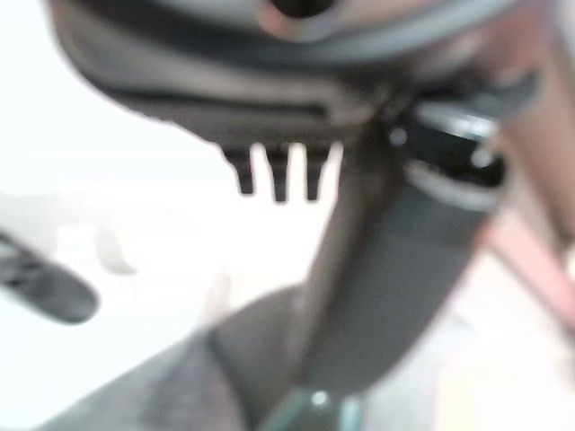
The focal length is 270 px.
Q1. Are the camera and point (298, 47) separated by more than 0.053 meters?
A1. nope

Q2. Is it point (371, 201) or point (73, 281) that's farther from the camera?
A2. point (73, 281)

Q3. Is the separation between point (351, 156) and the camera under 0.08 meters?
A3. yep

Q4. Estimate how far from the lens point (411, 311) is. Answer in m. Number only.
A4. 0.076

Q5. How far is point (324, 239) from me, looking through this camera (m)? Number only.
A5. 0.089

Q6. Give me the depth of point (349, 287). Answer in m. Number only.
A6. 0.082

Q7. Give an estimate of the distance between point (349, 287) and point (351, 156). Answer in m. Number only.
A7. 0.039

